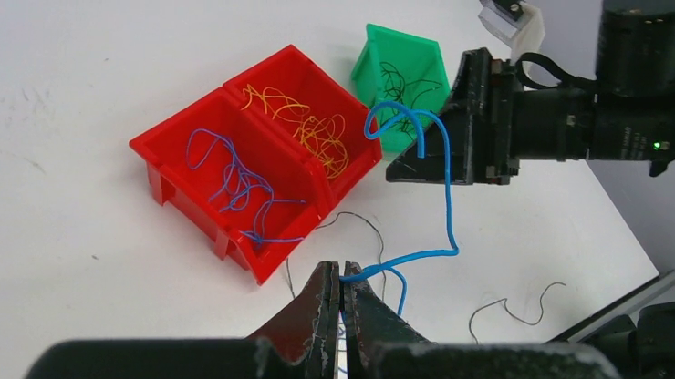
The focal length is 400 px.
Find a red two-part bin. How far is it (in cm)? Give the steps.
Position in the image: (273, 154)
Edge pixels: (202, 98), (326, 215)
Apparent size = sqrt((326 - 202)^2 + (215 - 98)^2) = 170 px
Actual size: about 18.4 cm
Distance = focal length * actual size / apparent size = 400 * 18.4 / 170 = 43.3 cm
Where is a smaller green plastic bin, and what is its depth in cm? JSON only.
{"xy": [399, 75], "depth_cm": 63.9}
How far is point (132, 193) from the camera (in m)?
0.427
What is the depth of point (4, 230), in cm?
37.1
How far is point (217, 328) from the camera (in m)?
0.401
